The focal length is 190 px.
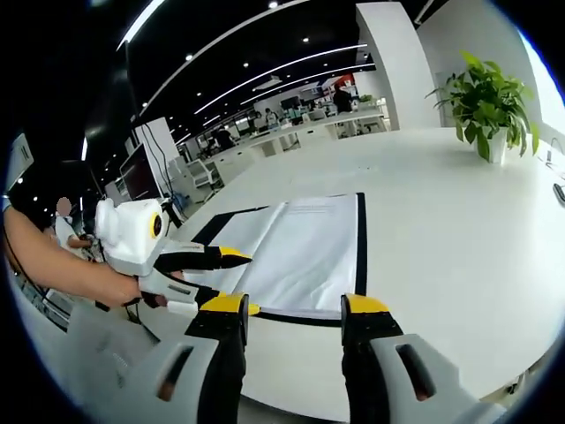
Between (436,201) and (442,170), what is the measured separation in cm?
18.2

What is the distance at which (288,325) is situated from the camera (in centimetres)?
20.7

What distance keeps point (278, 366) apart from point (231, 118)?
6.048 meters

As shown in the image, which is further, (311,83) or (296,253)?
(311,83)

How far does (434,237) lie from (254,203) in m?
0.495

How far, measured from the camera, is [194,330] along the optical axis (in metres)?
0.062

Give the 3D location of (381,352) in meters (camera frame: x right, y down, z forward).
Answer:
(0.033, 0.049, 0.048)

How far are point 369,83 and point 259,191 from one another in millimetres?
6653

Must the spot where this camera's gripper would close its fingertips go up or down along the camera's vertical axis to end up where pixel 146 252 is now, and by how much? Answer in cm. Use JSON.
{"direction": "up", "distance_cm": 2.6}

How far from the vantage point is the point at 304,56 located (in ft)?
11.478

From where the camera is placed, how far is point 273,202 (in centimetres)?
54.0

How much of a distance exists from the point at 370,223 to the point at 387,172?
0.781 ft

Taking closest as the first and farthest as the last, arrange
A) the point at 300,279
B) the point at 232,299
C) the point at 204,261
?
the point at 232,299 → the point at 204,261 → the point at 300,279

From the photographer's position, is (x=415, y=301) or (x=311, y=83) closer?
(x=415, y=301)

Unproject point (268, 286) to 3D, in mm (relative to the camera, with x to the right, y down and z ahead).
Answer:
(-31, 105, 262)

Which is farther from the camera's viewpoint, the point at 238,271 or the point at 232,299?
the point at 238,271

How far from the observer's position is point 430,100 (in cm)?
167.9

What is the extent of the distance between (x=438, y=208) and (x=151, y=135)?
16.270 ft

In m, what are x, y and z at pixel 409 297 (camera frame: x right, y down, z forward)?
(0.144, 0.098, 0.177)

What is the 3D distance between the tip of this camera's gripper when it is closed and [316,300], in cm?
10.3

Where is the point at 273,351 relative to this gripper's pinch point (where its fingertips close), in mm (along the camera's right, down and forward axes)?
(-24, 99, 54)

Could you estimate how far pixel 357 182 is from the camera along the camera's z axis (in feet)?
1.566

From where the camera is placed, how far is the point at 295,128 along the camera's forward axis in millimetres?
2674

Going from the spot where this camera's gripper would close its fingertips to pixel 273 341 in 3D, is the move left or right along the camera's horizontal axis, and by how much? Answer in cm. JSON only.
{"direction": "left", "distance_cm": 2.5}

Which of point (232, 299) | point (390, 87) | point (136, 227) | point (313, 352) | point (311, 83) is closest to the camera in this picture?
point (232, 299)

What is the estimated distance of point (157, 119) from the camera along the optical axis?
3.343 metres

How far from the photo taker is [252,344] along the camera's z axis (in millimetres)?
194
